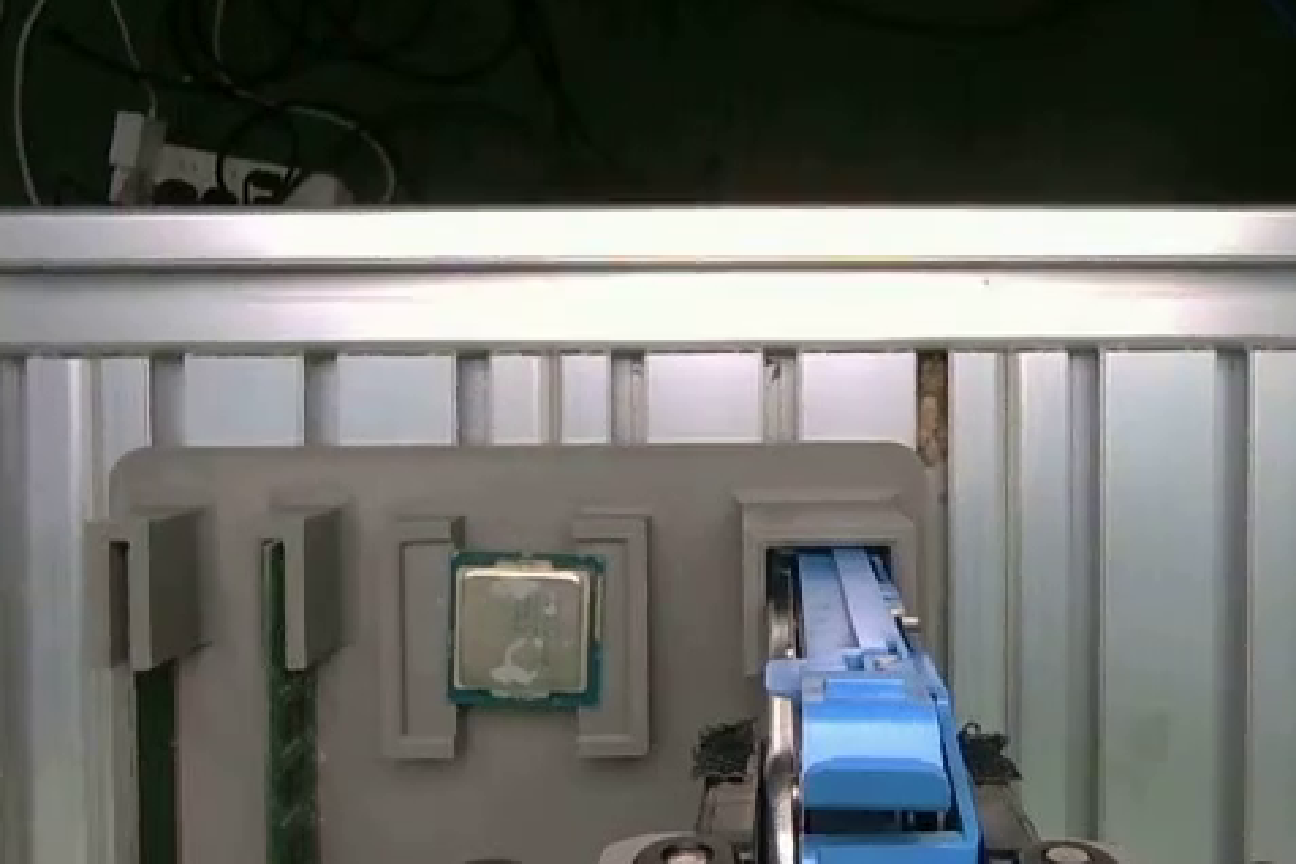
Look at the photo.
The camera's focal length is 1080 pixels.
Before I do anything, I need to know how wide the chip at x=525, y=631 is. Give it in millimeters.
36 millimeters

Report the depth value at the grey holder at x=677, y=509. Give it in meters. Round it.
0.27 meters

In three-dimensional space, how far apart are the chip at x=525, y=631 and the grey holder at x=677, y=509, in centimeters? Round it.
5 centimeters

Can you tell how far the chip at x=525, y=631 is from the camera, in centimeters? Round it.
26 centimeters

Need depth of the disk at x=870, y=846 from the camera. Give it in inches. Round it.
5 inches

